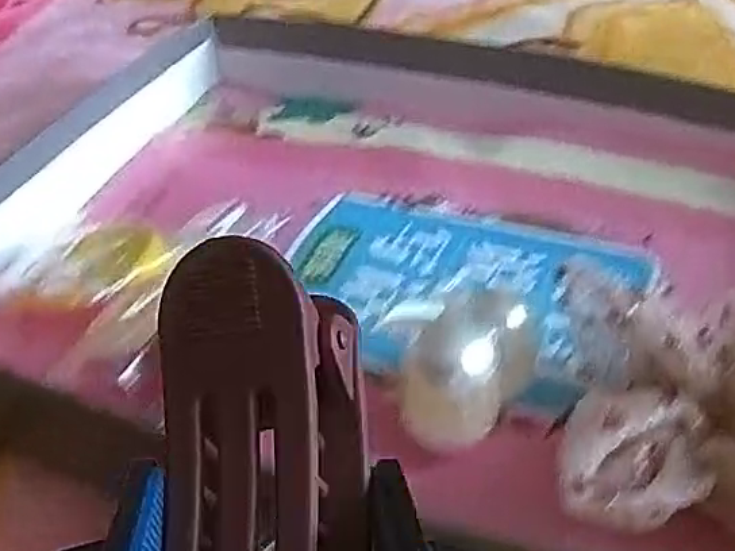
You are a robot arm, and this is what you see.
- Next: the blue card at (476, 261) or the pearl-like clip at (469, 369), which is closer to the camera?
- The pearl-like clip.
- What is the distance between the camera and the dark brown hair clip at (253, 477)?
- About 11.0 centimeters.
